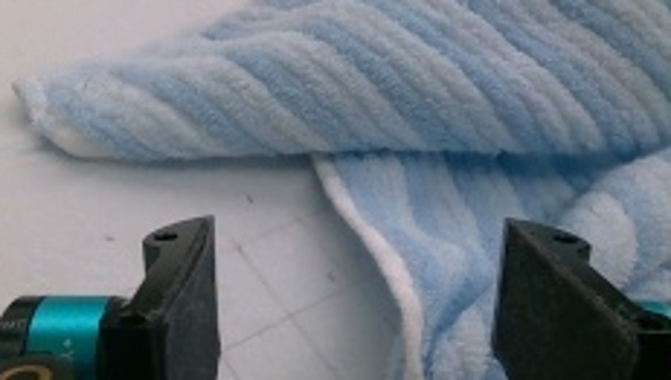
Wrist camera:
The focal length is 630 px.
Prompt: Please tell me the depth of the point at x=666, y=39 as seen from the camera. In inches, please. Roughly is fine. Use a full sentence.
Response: The camera is separated from the point at x=666, y=39 by 7 in.

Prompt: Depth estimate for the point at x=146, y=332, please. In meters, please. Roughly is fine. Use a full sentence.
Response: The distance from the camera to the point at x=146, y=332 is 0.07 m.

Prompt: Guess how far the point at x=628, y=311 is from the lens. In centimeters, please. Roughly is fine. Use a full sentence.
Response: Measured from the camera, the point at x=628, y=311 is 8 cm away.

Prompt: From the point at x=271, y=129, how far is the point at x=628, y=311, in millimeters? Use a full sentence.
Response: The 3D distance between the point at x=271, y=129 and the point at x=628, y=311 comes to 114 mm.

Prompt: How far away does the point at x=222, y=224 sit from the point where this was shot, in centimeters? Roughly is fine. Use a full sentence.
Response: The distance from the camera to the point at x=222, y=224 is 16 cm.

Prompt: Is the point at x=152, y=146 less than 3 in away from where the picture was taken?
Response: no

